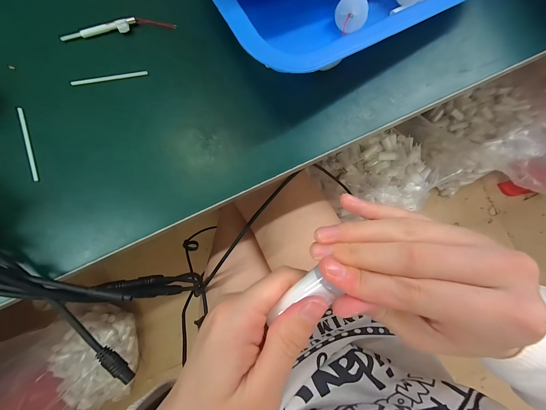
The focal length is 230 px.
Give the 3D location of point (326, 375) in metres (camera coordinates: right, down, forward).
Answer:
(0.059, 0.188, 0.252)

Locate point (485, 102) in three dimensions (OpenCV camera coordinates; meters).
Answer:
(0.652, -0.313, 0.704)

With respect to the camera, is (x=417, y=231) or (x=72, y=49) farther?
(x=72, y=49)

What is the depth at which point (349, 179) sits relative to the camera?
1.846ft

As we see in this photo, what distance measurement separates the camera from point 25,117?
0.184m

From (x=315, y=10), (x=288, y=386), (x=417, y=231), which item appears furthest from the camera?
(x=288, y=386)

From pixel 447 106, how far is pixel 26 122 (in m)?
0.953

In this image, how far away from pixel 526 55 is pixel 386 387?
1.081ft

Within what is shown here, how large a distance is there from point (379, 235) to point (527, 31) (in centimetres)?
23.6

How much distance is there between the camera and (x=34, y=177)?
178 millimetres

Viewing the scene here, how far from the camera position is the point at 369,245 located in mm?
114

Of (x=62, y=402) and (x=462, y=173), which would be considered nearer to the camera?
(x=62, y=402)

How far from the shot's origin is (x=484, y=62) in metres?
0.190

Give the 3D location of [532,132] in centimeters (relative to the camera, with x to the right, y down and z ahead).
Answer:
(76.4, -21.2, 67.5)

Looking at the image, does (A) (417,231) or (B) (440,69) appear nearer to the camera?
(A) (417,231)

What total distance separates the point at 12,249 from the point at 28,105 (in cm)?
11.6

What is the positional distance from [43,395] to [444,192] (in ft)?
4.772

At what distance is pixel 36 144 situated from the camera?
7.27 inches

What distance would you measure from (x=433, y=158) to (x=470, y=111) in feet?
0.568

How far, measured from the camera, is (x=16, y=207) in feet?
0.602

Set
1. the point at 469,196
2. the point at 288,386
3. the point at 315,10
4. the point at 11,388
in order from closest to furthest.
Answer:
1. the point at 315,10
2. the point at 288,386
3. the point at 11,388
4. the point at 469,196

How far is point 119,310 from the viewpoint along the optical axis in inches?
33.83

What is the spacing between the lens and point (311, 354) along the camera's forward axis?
266mm
